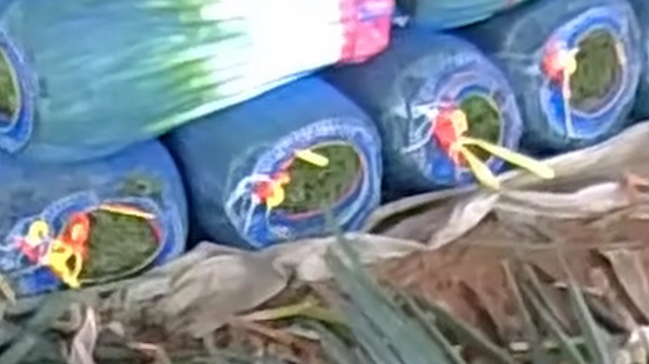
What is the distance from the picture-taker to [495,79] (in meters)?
1.941

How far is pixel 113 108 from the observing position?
1.593m

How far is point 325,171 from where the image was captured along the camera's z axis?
1.740 metres

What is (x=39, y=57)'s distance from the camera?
4.907 ft

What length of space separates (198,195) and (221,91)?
0.567 ft

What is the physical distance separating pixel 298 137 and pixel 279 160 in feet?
0.158

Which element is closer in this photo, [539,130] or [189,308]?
[189,308]

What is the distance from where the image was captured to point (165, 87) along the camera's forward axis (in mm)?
1650

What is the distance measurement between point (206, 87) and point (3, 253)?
1.362 ft

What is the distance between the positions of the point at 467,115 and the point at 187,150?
1.673 feet

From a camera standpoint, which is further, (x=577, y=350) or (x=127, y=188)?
(x=127, y=188)

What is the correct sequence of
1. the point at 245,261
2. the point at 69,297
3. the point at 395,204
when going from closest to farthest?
the point at 69,297
the point at 245,261
the point at 395,204

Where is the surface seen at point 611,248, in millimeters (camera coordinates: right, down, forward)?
(474, 113, 1779)

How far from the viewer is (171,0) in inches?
64.10

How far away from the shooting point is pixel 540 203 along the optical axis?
6.144 feet

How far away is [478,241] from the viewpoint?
179.9cm

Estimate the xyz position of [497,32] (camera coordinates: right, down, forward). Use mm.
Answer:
(326, -281, 2061)

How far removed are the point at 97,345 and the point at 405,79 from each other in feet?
2.406

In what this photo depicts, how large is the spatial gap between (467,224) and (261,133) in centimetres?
37.3

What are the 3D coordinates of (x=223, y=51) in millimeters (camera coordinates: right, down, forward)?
(-162, -205, 1694)

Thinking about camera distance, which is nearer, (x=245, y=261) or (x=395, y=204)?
(x=245, y=261)

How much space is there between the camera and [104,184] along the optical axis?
1631 mm

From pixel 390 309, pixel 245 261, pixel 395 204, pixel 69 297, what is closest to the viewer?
pixel 390 309
